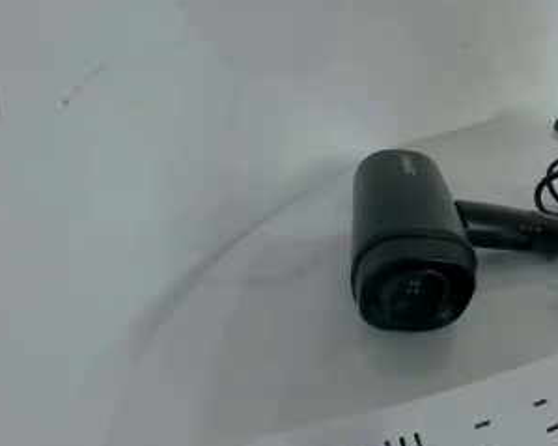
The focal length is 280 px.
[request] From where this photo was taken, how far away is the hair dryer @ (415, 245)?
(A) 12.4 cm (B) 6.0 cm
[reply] A
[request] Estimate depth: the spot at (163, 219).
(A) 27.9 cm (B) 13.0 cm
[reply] A
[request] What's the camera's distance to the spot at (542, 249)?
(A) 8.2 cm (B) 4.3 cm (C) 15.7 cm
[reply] C
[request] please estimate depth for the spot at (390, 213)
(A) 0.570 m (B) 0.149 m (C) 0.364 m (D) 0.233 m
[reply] B
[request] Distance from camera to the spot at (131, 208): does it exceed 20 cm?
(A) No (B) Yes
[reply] B
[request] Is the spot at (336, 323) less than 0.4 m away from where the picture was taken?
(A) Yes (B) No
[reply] A
